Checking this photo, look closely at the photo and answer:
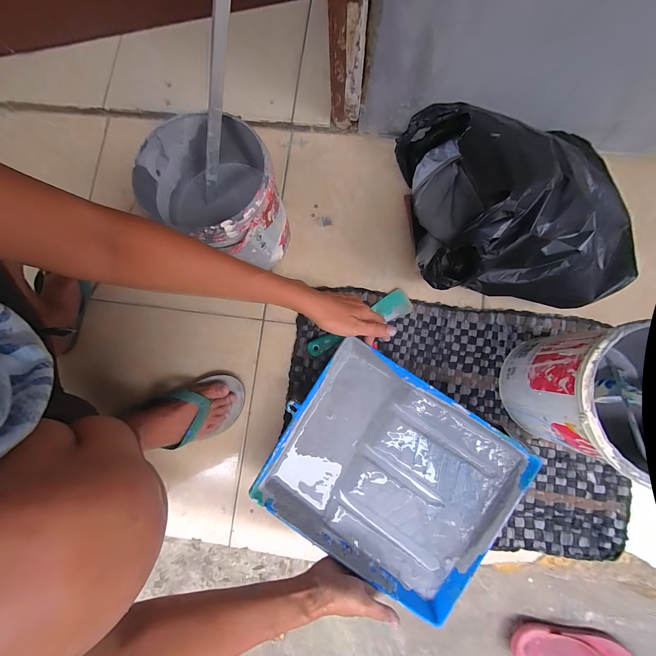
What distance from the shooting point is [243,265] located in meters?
0.321

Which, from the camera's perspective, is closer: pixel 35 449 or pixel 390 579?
pixel 35 449

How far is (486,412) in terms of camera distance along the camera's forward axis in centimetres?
48.9

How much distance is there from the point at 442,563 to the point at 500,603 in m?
0.275

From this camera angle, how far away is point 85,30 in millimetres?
574

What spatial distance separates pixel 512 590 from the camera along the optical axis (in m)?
0.556

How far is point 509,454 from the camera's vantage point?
43.3 centimetres

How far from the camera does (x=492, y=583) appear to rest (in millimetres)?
558

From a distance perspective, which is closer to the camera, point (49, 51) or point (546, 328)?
point (546, 328)

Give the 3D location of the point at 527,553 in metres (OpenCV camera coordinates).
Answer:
(0.329, 0.371, 0.461)

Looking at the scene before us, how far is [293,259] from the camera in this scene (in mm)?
540

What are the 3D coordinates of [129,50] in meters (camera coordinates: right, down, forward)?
(-0.423, -0.590, 0.595)

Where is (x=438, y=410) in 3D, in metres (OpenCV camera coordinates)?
(0.181, 0.134, 0.457)

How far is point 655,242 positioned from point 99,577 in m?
0.884

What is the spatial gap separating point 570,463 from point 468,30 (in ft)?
2.309

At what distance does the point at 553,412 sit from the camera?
1.227ft

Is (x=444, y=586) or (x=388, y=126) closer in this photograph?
(x=444, y=586)

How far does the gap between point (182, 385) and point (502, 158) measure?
1.981ft

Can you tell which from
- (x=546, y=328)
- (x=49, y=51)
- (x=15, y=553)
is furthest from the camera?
(x=49, y=51)

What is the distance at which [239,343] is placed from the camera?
0.527 meters

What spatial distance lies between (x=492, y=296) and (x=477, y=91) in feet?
1.233

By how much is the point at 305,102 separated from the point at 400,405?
2.215ft

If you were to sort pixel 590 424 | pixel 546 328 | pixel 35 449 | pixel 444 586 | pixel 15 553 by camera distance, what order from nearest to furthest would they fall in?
pixel 15 553 < pixel 35 449 < pixel 590 424 < pixel 444 586 < pixel 546 328
